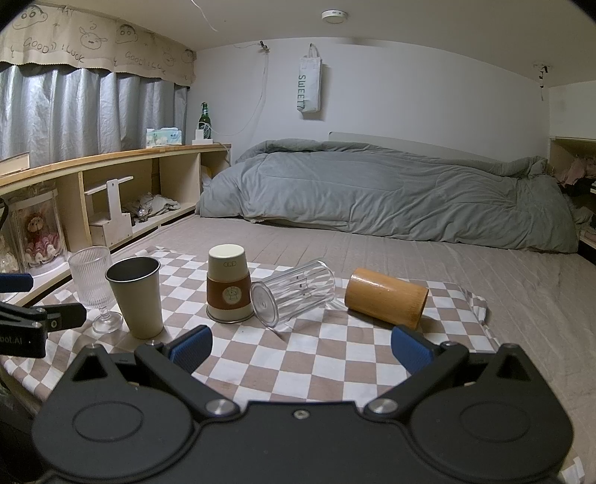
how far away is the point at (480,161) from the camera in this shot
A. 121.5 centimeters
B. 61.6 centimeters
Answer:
A
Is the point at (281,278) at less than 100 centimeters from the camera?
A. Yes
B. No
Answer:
A
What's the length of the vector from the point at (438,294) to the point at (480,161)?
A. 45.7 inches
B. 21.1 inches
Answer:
A
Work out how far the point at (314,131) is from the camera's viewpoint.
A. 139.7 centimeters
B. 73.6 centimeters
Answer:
A
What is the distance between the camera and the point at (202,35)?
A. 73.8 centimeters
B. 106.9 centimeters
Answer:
B
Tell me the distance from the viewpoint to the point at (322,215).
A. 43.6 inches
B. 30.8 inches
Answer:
A
